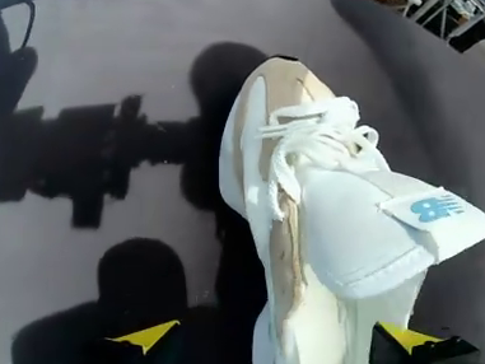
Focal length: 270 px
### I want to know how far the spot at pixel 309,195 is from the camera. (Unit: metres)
The depth is 0.107 metres.

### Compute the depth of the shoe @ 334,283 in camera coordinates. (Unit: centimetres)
It's about 7.1 centimetres away.

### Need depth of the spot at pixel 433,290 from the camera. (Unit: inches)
Its depth is about 8.9 inches.

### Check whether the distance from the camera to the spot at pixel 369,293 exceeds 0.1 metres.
No

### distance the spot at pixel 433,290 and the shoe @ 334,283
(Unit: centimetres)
About 25.7 centimetres, straight-line.

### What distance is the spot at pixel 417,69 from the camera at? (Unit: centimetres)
32.5 centimetres or so.

